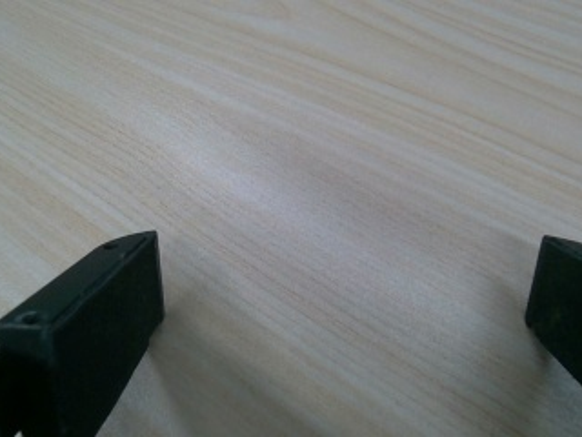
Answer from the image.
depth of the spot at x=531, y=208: 11.1 cm.
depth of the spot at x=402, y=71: 13.7 cm.
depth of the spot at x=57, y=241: 11.1 cm.
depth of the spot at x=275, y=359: 9.4 cm.
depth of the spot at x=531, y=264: 10.3 cm.
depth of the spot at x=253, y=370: 9.3 cm.
